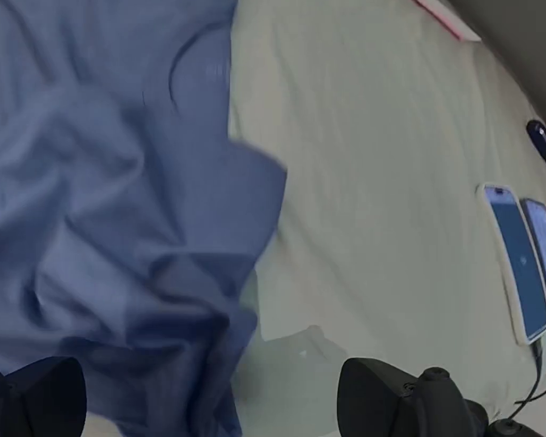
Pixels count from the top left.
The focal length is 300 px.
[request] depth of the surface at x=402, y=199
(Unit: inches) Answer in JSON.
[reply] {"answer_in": 8.2}
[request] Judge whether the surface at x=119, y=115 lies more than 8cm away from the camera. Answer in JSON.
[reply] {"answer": true}
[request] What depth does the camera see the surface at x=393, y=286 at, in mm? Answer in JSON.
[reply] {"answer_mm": 175}
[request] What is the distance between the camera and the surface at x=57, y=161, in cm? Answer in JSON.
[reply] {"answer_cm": 14.2}
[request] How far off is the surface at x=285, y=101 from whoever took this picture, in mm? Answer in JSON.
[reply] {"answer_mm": 215}
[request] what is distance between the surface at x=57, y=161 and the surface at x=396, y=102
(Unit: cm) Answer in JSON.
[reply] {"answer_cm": 27.9}
